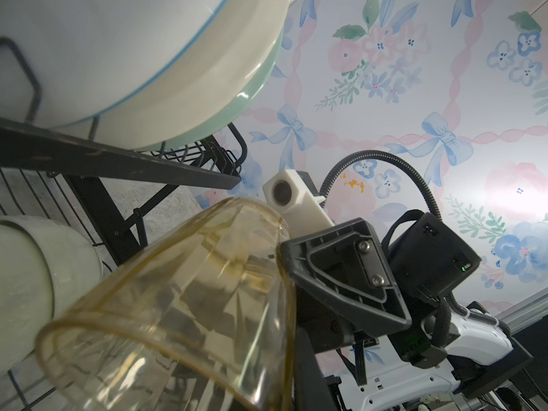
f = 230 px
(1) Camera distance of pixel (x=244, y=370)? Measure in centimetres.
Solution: Estimated at 6.8 cm.
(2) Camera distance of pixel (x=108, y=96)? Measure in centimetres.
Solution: Estimated at 9.0 cm.
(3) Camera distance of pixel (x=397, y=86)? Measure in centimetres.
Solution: Estimated at 61.9 cm.
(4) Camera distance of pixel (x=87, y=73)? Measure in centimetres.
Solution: Estimated at 8.7 cm.
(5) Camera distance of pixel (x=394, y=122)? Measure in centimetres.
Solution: Estimated at 62.3 cm.
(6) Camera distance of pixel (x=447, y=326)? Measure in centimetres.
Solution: Estimated at 23.3 cm.
